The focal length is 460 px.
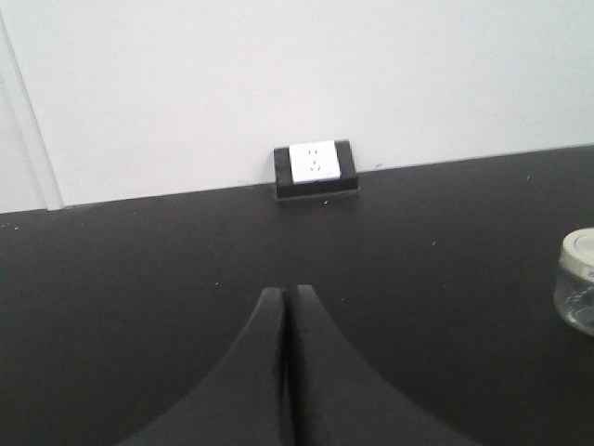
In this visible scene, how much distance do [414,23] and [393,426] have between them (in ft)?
2.709

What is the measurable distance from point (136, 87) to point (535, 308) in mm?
702

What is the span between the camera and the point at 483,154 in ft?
2.913

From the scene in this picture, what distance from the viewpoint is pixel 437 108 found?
0.850 meters

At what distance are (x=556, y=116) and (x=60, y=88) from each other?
3.014 feet

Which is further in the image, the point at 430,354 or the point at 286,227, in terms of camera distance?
the point at 286,227

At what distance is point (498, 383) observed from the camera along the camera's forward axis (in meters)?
0.394

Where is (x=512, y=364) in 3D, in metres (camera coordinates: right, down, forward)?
(0.204, 0.146, 0.411)

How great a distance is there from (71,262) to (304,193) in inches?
15.42

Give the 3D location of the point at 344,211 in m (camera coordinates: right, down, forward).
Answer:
(0.096, 0.014, 0.739)

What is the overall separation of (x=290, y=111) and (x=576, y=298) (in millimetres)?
559

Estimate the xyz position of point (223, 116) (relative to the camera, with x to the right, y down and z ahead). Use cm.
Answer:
(-11.7, -16.0, 84.0)

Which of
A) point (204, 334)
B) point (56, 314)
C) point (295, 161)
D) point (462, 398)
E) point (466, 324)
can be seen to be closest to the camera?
point (462, 398)

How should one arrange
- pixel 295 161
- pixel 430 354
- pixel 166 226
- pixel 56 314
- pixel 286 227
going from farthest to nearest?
1. pixel 295 161
2. pixel 166 226
3. pixel 286 227
4. pixel 56 314
5. pixel 430 354

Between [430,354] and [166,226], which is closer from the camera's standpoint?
[430,354]

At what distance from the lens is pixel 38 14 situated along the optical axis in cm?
75.8

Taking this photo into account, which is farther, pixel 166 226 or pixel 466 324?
pixel 166 226

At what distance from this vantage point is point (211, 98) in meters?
0.826

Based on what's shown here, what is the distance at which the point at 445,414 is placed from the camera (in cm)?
37.1

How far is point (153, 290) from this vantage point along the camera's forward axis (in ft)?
1.924

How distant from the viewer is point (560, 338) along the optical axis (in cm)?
43.3

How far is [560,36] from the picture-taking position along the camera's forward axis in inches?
31.77

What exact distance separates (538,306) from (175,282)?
16.85 inches
